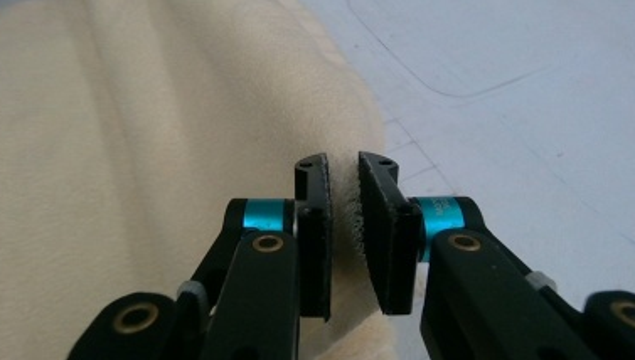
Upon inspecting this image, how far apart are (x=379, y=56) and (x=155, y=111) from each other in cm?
15.4

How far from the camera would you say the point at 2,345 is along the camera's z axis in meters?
0.15

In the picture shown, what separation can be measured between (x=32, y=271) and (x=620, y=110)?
1.126ft

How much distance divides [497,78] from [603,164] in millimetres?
81

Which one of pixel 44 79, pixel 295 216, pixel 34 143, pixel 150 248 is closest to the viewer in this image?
pixel 295 216

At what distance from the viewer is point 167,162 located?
193 mm

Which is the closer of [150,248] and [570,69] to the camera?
[150,248]

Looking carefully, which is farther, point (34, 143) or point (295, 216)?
point (34, 143)

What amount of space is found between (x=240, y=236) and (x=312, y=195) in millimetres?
18

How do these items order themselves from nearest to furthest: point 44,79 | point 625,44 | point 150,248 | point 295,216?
1. point 295,216
2. point 150,248
3. point 44,79
4. point 625,44

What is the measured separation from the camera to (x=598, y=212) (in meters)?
0.20

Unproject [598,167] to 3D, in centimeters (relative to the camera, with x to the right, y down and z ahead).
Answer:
(15.8, -0.7, 21.0)

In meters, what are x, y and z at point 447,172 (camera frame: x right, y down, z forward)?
(0.071, -0.004, 0.205)

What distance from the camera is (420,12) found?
28.7cm

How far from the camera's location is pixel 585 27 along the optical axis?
11.07 inches

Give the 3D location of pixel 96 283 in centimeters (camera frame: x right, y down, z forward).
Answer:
(-10.2, 4.8, 16.6)

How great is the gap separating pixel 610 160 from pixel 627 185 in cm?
1.7

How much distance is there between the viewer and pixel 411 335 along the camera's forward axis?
0.507ft

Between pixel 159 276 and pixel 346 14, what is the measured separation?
231mm

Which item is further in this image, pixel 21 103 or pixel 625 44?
pixel 625 44

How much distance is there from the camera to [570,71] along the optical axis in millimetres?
254

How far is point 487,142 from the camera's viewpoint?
0.715 feet

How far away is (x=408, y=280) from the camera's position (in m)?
0.08
